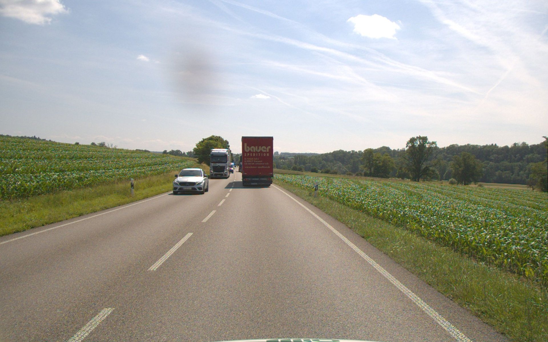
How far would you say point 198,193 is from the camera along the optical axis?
27.6 metres

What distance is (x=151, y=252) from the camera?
838cm

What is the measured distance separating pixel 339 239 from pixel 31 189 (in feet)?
47.0

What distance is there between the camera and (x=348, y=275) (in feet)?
21.7

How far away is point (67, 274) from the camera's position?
6661 mm

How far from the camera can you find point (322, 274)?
22.2 feet

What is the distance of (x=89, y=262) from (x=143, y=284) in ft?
6.29

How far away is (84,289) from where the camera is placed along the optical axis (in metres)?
5.86

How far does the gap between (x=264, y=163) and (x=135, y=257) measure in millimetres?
28907

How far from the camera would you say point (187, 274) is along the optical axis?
21.9 ft

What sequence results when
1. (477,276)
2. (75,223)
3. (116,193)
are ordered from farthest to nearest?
(116,193), (75,223), (477,276)

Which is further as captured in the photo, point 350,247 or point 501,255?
point 501,255

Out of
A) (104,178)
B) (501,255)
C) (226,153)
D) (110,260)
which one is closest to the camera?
(110,260)

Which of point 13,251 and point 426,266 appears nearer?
point 426,266

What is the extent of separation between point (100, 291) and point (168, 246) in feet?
11.0

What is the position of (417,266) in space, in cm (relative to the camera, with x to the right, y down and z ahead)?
(216, 145, 718)

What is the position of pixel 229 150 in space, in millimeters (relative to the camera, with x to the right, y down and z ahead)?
(-7166, -2466, 67313)

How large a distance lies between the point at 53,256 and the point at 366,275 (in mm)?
5402

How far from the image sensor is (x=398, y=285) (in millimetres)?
6139

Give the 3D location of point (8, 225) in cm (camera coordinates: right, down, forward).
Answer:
(-644, 131, 1101)

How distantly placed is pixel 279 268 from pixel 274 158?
1157 inches

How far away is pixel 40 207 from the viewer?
51.3 ft

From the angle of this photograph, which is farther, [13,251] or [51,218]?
[51,218]
